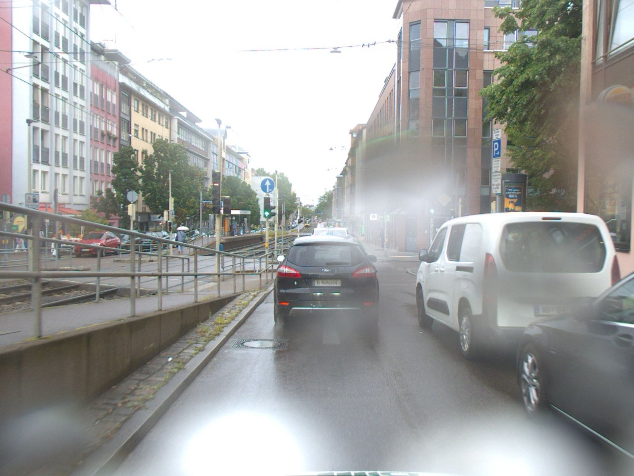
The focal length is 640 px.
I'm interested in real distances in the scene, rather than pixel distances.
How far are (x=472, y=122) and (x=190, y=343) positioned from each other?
4013 centimetres

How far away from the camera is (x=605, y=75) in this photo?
13068 mm

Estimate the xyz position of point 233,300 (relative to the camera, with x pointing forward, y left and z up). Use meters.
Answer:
(13.60, 1.77, -1.26)

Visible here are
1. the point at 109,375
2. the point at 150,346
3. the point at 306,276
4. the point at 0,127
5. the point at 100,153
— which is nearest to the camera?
the point at 109,375

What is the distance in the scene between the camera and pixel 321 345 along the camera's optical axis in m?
9.94

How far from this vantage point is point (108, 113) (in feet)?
208

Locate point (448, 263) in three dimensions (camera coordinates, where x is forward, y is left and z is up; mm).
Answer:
(9269, -1914, -350)

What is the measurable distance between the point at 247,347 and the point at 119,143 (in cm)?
6227

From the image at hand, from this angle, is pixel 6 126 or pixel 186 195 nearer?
pixel 6 126

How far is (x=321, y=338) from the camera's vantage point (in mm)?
9911

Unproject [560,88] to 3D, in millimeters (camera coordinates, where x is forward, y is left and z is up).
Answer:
(22703, -8736, 5097)

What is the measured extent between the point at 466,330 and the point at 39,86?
4721 centimetres

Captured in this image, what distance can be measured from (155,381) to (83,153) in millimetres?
54323

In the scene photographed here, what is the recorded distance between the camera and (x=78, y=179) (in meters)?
55.2

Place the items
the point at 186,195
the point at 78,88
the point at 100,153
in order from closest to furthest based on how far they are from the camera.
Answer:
the point at 78,88 → the point at 100,153 → the point at 186,195

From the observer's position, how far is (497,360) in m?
7.52

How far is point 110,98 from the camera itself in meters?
64.2

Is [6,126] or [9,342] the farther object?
[6,126]

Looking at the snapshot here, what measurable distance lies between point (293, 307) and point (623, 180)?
23.1 ft

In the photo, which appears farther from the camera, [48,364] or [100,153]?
[100,153]

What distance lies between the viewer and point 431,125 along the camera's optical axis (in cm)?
4519

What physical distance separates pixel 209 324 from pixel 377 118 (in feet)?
197

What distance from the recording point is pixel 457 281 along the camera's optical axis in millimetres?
8630
